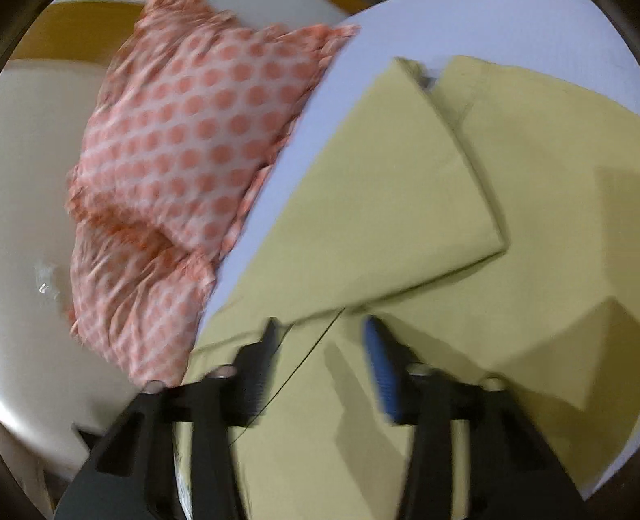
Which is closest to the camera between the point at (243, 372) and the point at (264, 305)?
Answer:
point at (243, 372)
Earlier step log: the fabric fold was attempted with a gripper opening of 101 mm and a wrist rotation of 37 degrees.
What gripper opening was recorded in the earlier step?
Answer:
The recorded gripper opening was 101 mm.
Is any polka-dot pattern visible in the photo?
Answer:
Yes, there is.
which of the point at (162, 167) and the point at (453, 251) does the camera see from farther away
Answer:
point at (162, 167)
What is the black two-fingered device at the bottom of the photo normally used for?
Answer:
It is normally used for grasping and holding objects.
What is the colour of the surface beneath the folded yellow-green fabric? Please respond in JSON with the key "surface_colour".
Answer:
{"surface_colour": "pale blue-lavender"}
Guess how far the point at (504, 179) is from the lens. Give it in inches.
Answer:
2.8
